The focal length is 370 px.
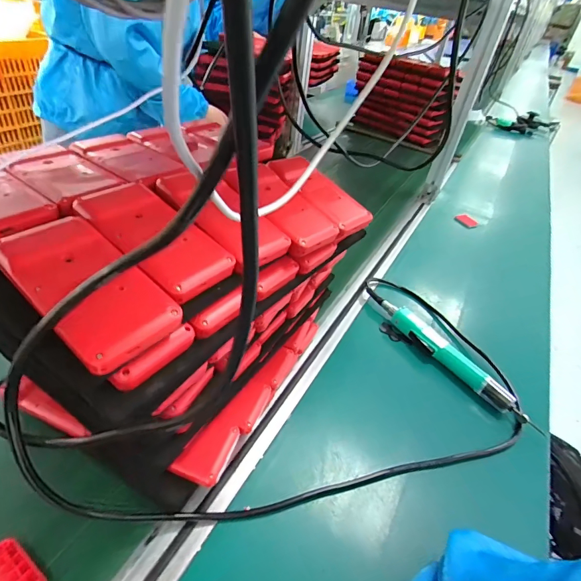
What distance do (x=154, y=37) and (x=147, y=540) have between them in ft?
3.271

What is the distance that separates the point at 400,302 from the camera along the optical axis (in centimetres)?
68.2

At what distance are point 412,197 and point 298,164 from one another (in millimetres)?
797

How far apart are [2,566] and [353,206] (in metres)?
0.462

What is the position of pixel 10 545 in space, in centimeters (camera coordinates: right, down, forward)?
(-24.4, 22.2, 32.3)

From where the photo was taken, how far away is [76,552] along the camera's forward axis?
13.19 inches

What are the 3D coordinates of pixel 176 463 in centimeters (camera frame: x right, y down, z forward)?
(-10.8, 16.3, 35.1)

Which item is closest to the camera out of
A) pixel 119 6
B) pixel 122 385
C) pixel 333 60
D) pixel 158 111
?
pixel 122 385

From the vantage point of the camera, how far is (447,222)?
100.9cm

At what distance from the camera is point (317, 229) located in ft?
1.171

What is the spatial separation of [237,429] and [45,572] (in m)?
0.196

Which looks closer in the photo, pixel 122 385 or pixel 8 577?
pixel 122 385

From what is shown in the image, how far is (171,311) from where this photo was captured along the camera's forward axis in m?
0.235

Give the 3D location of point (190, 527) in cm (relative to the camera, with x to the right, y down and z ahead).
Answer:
(-9.6, 22.9, 35.9)

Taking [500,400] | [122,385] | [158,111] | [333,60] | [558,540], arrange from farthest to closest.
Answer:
[333,60]
[158,111]
[558,540]
[500,400]
[122,385]

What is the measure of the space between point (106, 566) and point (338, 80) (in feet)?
8.053

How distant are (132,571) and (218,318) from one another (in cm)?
24.8

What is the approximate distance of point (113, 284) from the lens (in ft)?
0.779

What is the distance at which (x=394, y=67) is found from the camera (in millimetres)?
1243

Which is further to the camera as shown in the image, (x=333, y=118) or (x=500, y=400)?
(x=333, y=118)

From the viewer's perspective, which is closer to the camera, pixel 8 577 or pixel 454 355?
pixel 8 577

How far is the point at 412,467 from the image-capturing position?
433 mm

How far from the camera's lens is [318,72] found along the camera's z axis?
67.82 inches
